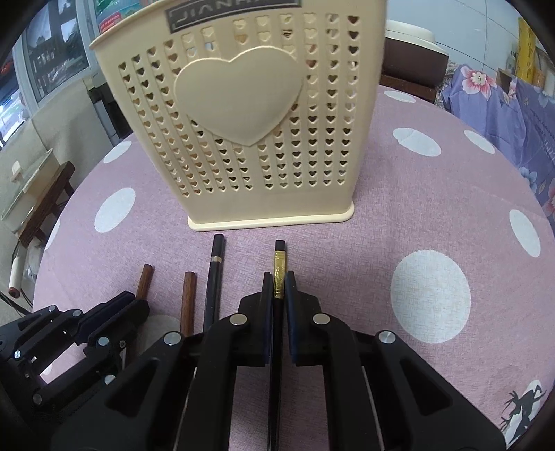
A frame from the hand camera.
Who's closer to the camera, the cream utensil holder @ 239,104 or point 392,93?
The cream utensil holder @ 239,104 is closer to the camera.
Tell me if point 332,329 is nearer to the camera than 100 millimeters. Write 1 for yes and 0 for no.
1
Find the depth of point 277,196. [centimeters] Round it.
I'd say 14 centimeters.
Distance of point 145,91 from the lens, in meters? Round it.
Its depth is about 0.07 meters.
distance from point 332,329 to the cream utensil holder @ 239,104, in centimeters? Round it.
Looks like 10 centimeters.
